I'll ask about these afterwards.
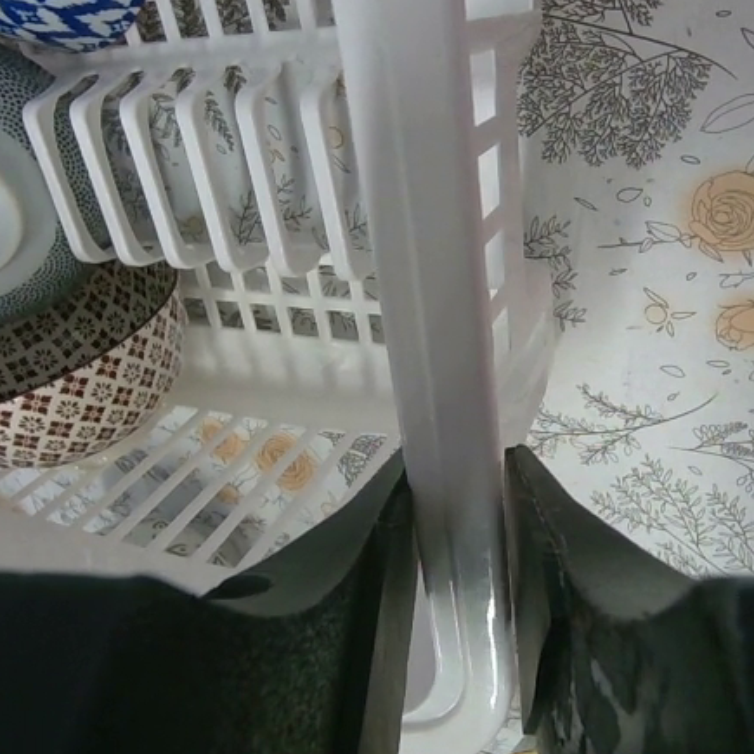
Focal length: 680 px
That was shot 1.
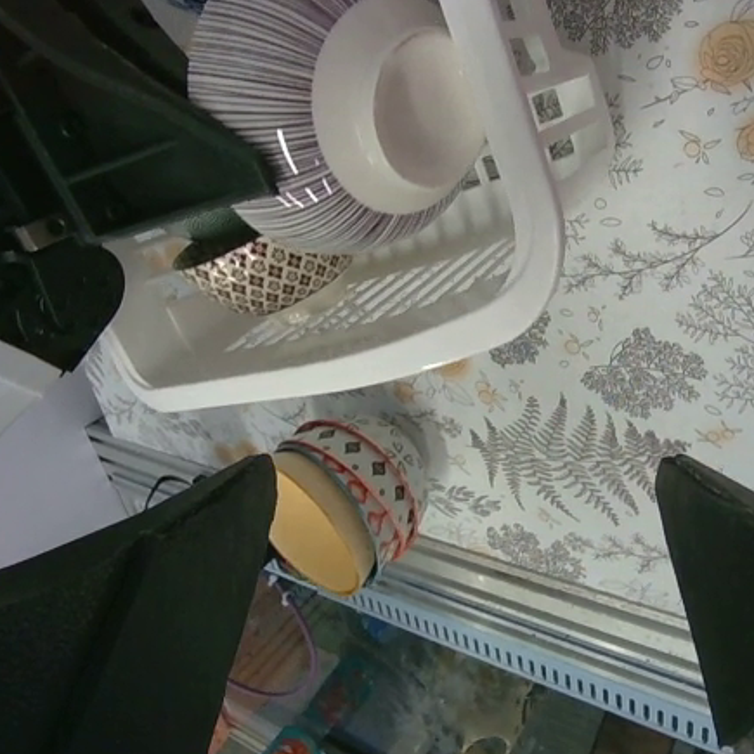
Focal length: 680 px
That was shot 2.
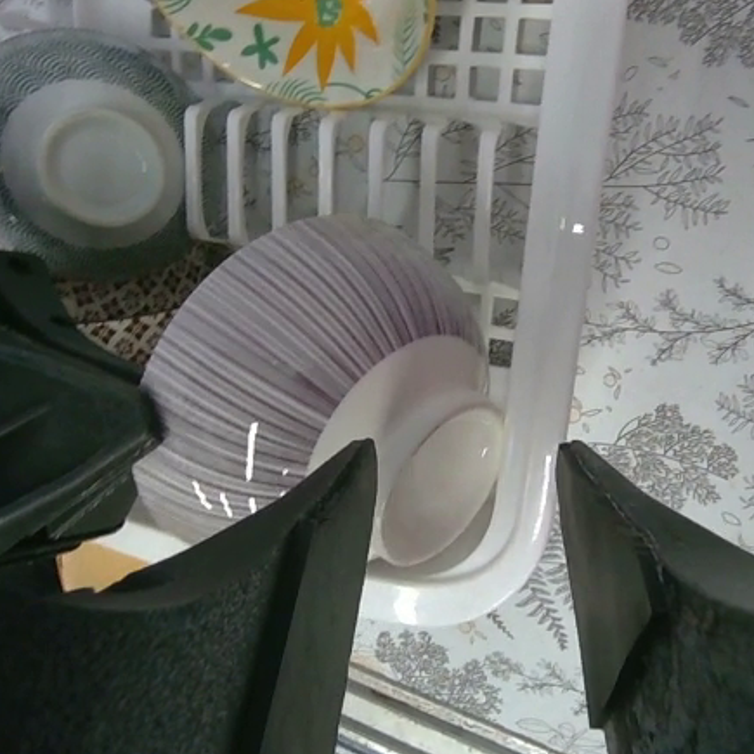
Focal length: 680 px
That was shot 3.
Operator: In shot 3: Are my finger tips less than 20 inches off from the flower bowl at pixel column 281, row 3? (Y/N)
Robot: Y
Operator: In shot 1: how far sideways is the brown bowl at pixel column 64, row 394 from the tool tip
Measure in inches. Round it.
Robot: 6 inches to the left
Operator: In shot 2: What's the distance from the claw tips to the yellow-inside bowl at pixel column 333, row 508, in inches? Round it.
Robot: Approximately 12 inches
